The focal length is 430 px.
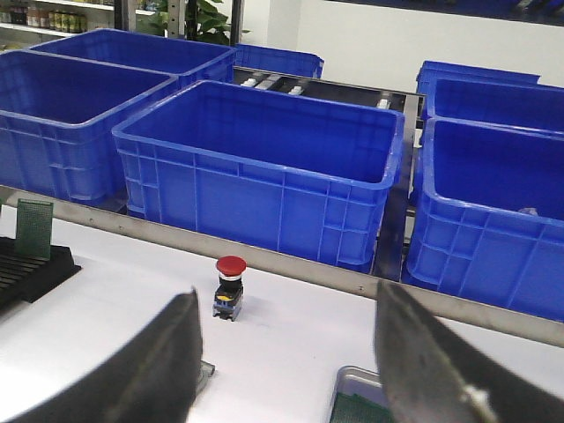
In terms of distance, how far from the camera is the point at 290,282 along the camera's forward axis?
65.1 centimetres

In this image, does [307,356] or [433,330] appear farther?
[307,356]

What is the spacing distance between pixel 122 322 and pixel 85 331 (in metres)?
0.04

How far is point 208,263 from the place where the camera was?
67.7cm

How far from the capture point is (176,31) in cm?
174.3

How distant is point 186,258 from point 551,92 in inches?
35.27

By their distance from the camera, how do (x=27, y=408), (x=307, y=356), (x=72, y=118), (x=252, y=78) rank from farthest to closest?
(x=252, y=78), (x=72, y=118), (x=307, y=356), (x=27, y=408)

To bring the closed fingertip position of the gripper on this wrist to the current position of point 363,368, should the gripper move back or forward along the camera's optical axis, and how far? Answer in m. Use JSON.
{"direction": "forward", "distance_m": 0.377}

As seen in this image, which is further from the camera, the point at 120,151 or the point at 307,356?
the point at 120,151

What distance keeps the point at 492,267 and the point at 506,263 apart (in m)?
0.02

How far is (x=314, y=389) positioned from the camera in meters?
0.47

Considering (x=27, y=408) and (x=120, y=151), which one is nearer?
(x=27, y=408)

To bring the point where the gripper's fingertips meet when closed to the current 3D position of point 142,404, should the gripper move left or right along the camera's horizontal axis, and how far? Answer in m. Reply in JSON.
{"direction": "left", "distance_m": 0.026}

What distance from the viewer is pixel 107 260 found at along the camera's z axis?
656 mm

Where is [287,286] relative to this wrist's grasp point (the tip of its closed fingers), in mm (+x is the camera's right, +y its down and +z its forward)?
(9, 94, 525)

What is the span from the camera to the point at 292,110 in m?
0.87

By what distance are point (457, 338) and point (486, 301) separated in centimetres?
58.9

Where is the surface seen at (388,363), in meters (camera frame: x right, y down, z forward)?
(0.026, 0.038, 0.103)

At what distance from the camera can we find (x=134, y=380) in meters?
0.07

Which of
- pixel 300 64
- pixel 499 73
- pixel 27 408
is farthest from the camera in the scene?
pixel 300 64

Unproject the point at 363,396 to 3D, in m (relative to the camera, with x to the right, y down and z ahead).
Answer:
(0.090, 0.208, 0.467)

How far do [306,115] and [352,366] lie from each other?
1.693ft

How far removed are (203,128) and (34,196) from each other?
0.34 m

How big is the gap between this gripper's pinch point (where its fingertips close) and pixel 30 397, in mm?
424

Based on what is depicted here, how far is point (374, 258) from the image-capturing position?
664 mm

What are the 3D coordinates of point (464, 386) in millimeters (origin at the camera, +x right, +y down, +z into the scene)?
(29, 29, 69)

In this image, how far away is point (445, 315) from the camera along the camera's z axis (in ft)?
2.02
